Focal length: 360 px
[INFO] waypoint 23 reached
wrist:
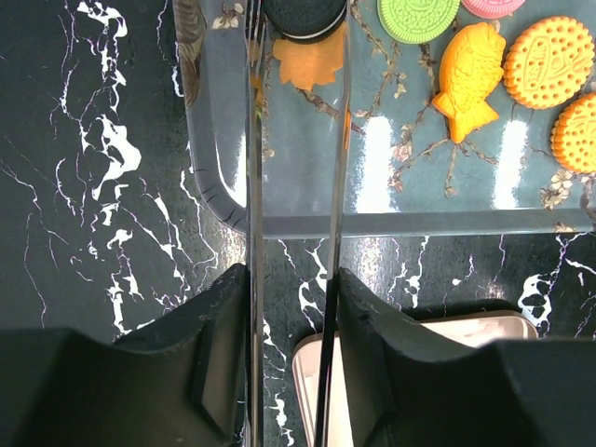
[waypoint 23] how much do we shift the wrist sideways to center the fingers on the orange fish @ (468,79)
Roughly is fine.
96 millimetres to the right
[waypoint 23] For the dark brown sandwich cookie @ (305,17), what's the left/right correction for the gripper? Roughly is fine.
4 millimetres to the right
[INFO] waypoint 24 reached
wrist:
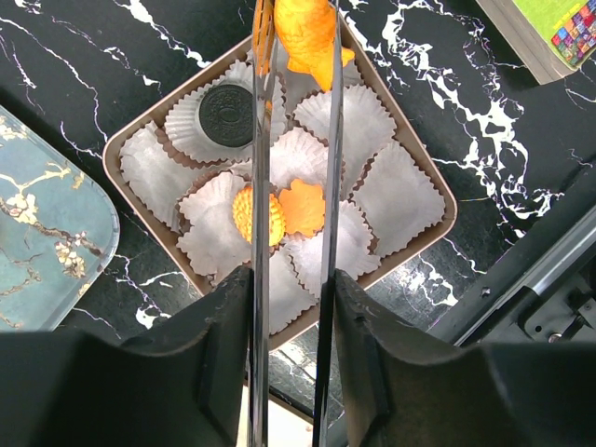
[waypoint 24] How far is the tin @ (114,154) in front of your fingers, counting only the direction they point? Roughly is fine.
~117 millimetres
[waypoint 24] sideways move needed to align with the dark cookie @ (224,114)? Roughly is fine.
55 millimetres to the left
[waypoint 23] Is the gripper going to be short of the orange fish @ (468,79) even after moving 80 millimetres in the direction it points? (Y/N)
Y
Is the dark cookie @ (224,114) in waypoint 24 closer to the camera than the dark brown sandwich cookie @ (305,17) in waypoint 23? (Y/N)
N
